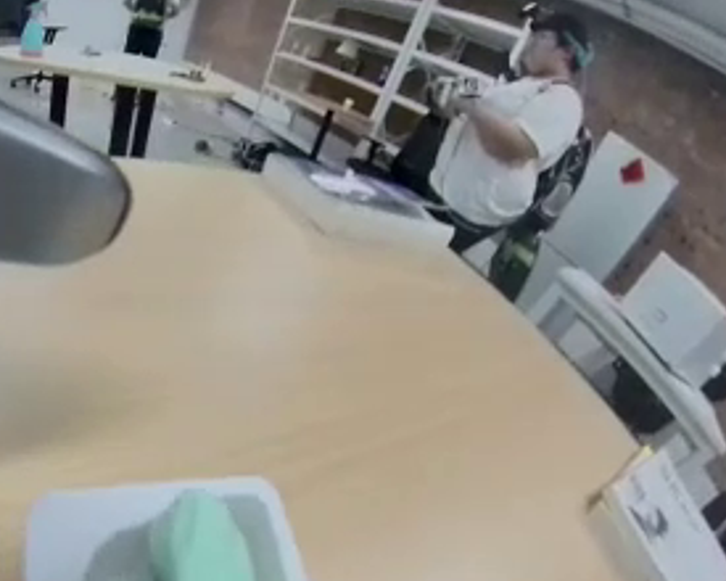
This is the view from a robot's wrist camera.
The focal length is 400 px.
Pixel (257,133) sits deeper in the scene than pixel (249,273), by 4.456 m.
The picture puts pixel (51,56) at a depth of 1.188 m.
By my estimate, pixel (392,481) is 0.241 m from the camera.
